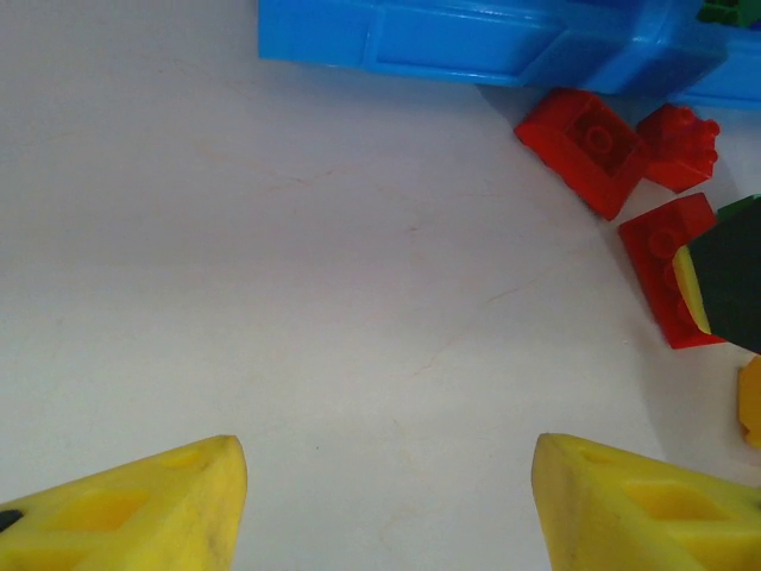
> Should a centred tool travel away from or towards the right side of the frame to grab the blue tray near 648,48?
towards
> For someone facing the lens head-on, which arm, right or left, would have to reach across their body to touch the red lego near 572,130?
right
